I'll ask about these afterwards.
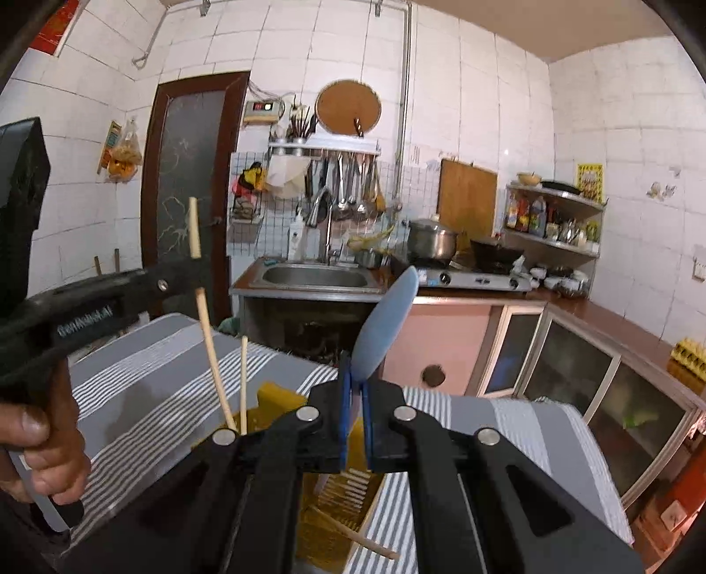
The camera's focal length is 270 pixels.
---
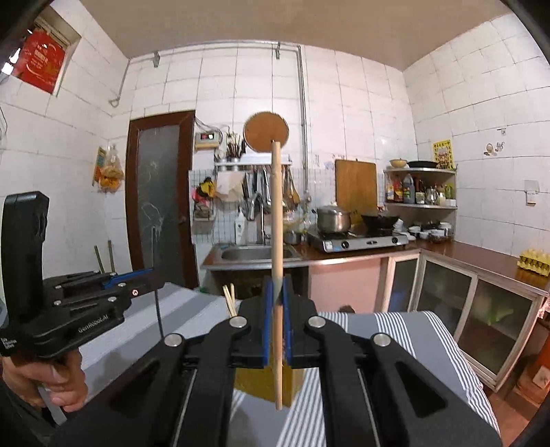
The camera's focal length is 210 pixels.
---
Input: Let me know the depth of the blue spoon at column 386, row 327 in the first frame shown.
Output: Its depth is about 0.10 meters.
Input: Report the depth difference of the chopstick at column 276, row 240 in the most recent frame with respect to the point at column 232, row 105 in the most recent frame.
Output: Estimated -1.42 meters.
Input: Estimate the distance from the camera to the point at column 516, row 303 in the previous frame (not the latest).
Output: The depth is 1.15 meters.
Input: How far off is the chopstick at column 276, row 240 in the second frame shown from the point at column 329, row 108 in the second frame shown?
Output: The distance is about 1.93 meters.
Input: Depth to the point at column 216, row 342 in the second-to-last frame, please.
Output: Around 0.55 meters.
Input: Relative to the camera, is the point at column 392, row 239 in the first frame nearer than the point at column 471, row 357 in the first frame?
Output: no
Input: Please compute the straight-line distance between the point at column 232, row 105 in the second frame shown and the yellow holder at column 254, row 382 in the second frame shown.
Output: Estimated: 1.82 meters.
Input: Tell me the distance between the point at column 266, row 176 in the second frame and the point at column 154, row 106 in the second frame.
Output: Roughly 1.22 meters.
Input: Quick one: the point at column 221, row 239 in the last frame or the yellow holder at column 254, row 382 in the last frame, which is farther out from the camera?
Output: That would be the point at column 221, row 239 in the last frame.
